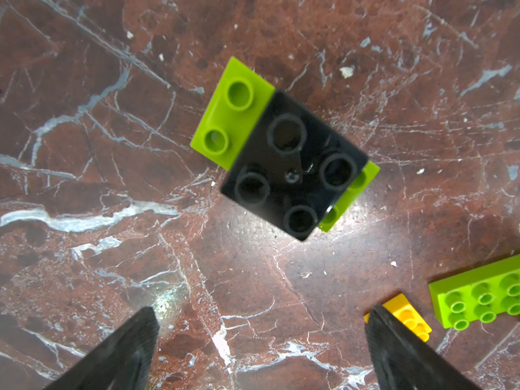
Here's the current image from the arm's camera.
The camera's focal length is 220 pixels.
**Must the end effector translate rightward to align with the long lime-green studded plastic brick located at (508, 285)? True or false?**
true

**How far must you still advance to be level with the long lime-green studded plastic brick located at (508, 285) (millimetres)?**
34 millimetres more.

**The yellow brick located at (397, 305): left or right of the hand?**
My answer: right.

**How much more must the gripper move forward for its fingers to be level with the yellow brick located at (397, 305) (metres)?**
Estimated 0.039 metres.

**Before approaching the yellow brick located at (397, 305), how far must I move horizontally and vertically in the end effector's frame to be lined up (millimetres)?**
You'd move 92 millimetres to the right and 41 millimetres down.

